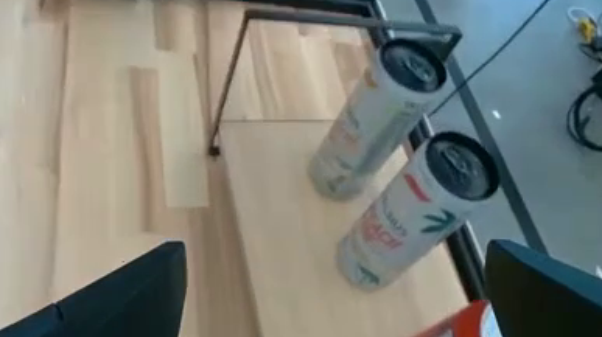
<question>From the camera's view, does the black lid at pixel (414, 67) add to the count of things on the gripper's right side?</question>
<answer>Yes.</answer>
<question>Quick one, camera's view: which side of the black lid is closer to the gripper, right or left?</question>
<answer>Left.</answer>
